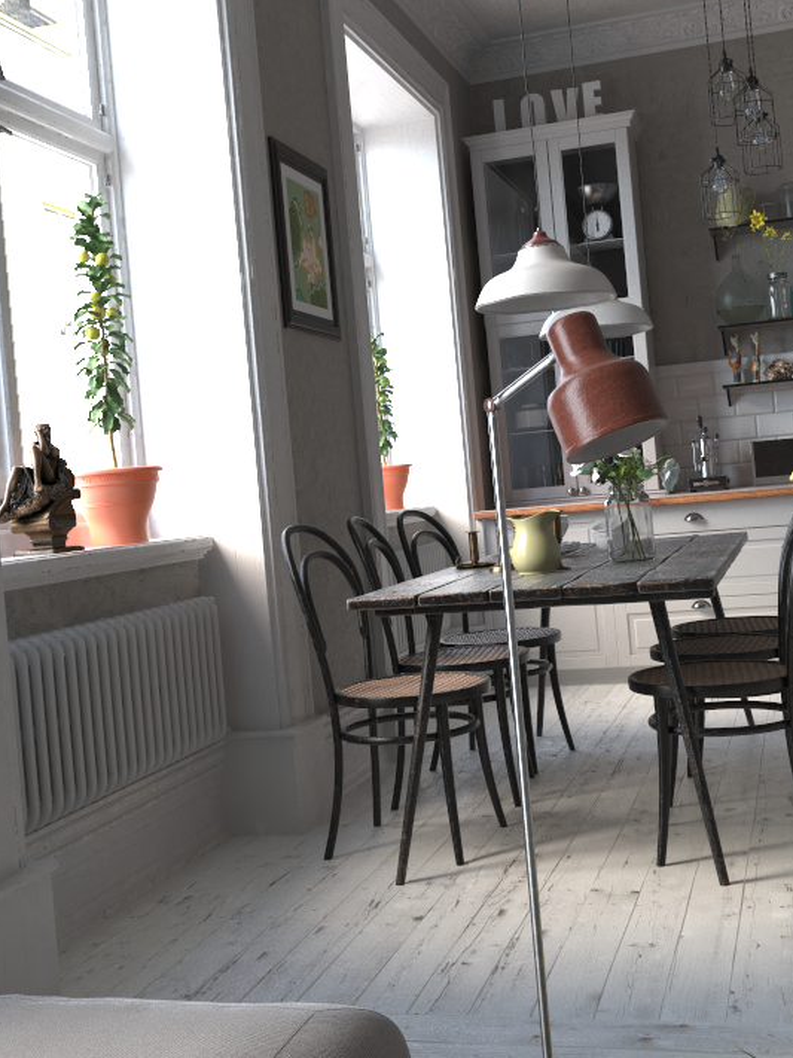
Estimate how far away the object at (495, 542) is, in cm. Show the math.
Endpoints: (508, 517), (508, 565)
Actual size ~ 13.7 cm
Apparent size = 565 - 517 = 48 px
Focal length ~ 1320 px
Distance = focal length * actual size / apparent size = 1320 * 13.7 / 48 = 376.8 cm
